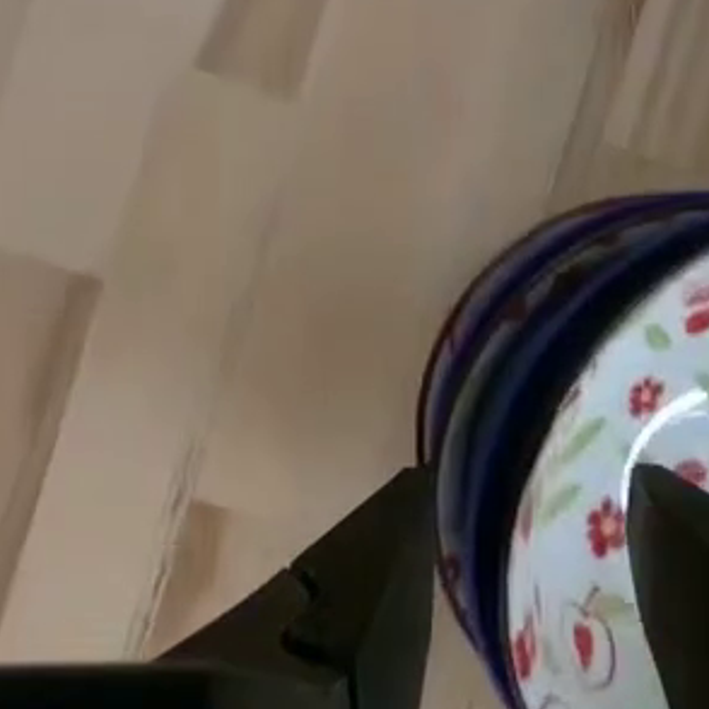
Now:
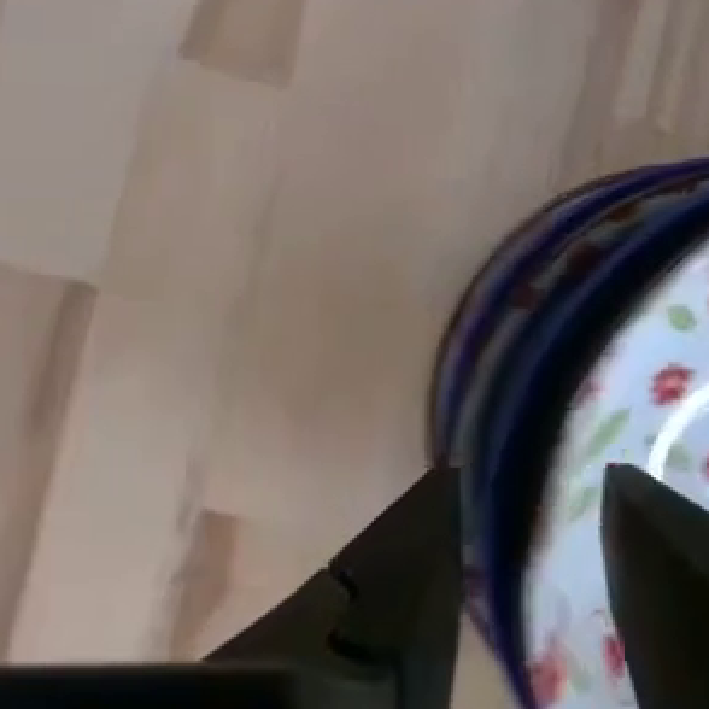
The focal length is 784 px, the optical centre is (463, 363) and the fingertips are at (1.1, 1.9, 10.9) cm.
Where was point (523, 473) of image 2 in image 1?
[506, 474]
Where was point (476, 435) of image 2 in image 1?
[463, 436]
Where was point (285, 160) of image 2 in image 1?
[291, 170]
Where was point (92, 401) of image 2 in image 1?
[91, 392]
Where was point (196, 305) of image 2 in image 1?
[197, 304]
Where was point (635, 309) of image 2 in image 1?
[616, 327]
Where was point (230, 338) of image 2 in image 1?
[227, 338]
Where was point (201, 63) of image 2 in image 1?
[215, 74]
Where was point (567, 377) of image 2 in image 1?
[552, 386]
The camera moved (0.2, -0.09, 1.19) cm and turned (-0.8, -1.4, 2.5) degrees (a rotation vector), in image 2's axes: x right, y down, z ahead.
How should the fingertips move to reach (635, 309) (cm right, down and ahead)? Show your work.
In image 1: (616, 327)
Lens distortion: small
With the camera's turn undone = (616, 327) rotated by (0.8, 1.4, -2.5) degrees = (634, 309)
Disparity in x = 634 − 635 = -1 px, too small to triangulate
Depth by eye ≈ 10.6 cm
Right of the camera = (x − centre x) × depth ÷ focal length = (635 − 463) × 10.6 ÷ 784 = 2.3 cm
Down from the camera = (y − centre y) × depth ÷ focal length = (309 − 363) × 10.6 ÷ 784 = -0.7 cm
From the fingertips = (right, down, depth) − fingertips = (2.3, -0.7, 10.6) − (1.1, 1.9, 10.9) = (1.2, -2.6, -0.3) cm
Is that point where the fingertips would close? no
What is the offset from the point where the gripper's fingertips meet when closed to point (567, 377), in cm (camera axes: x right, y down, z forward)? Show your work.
In image 1: (552, 386)
Lens distortion: small
With the camera's turn undone = (552, 386) rotated by (0.8, 1.4, -2.5) degrees = (572, 371)
Disparity in y = 371 − 377 = -6 px, too small to triangulate
Depth by eye ≈ 11.0 cm
Right of the camera = (x − centre x) × depth ÷ focal length = (567 − 463) × 11.0 ÷ 784 = 1.5 cm
Down from the camera = (y − centre y) × depth ÷ focal length = (377 − 363) × 11.0 ÷ 784 = 0.2 cm
From the fingertips = (right, down, depth) − fingertips = (1.5, 0.2, 11.0) − (1.1, 1.9, 10.9) = (0.4, -1.7, 0.1) cm
Is that point where the fingertips would close? maybe
